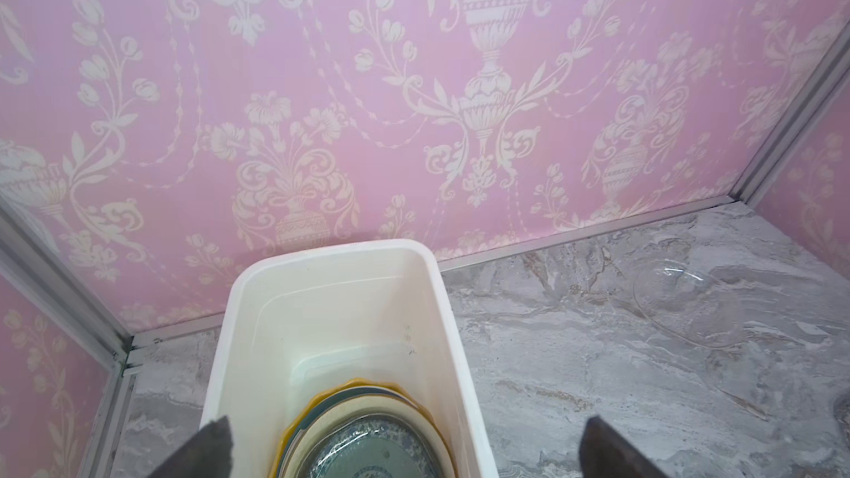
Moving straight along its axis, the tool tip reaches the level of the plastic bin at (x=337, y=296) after 33.0 cm.
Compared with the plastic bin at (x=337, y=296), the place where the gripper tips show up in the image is lower.
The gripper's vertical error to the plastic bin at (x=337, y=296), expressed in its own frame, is 20.6 cm down.
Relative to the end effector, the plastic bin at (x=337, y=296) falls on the left.
